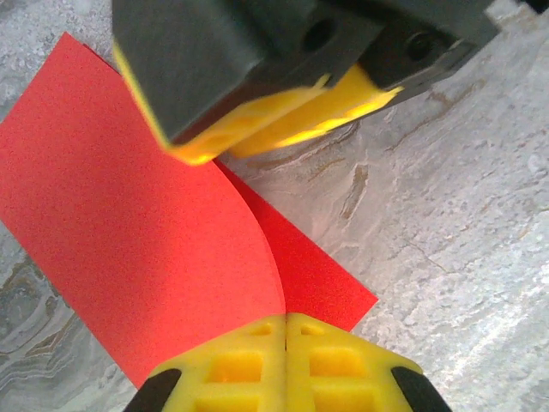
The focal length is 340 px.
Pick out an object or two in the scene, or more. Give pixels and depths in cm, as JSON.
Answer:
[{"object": "marble-look tabletop", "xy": [446, 214], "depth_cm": 13.7}]

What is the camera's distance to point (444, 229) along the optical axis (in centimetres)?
13.7

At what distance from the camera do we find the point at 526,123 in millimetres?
134

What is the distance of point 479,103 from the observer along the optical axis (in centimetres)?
13.8

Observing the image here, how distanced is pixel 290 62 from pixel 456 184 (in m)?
0.11

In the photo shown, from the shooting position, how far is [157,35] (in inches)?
2.68

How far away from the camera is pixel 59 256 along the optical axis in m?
0.17

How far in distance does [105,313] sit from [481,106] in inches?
7.48

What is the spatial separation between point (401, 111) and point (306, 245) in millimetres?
70

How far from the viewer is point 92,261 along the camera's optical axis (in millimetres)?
161

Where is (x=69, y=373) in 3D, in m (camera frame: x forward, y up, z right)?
(0.163, -0.082, -0.103)

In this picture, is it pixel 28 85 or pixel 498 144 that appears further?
pixel 28 85

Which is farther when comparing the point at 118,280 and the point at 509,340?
the point at 118,280

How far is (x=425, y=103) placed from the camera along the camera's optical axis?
0.467 ft

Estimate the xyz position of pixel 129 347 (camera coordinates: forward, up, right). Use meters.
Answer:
(0.153, -0.064, -0.068)

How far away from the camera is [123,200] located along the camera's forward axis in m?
0.16

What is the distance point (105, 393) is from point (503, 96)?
22.2 cm

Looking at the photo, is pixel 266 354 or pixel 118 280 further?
pixel 118 280
